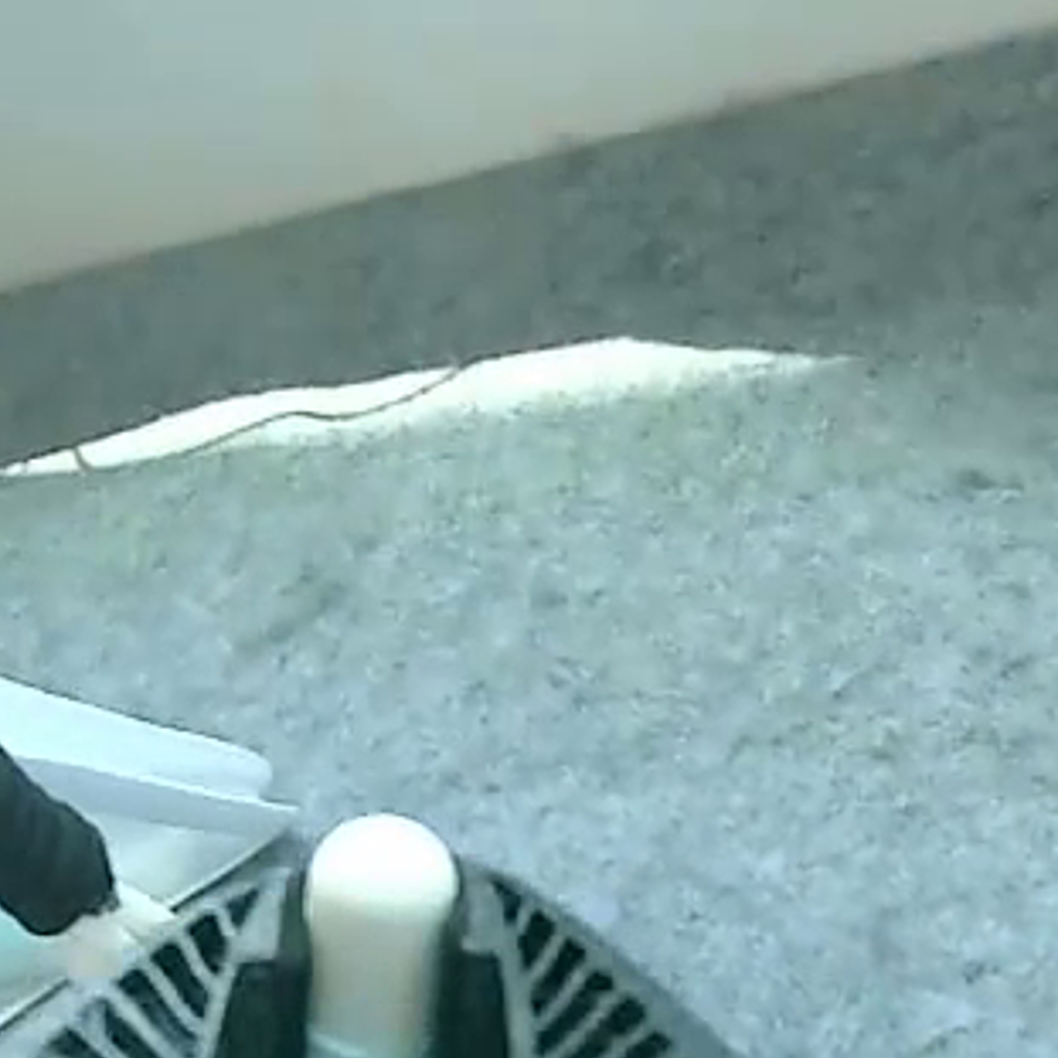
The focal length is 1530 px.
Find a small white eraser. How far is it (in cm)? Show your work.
Position in the image: (379, 893)
Edge pixels: (307, 923), (441, 946)
Span in pixels = √((441 − 307)² + (946 − 923)²) = 136 px
Physical span ≈ 1.1 cm
Distance from the camera = focal length × physical span ÷ span in pixels = 1530 × 1.1 ÷ 136 = 12.4 cm
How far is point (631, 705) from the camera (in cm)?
33.8
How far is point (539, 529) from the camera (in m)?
0.386
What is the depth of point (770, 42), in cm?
43.9
